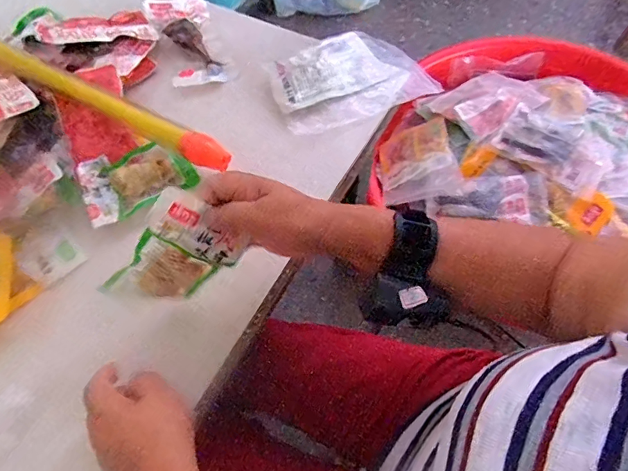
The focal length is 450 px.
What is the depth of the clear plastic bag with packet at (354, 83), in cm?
53.4
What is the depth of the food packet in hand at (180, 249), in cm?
35.5
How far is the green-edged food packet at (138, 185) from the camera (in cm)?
48.7
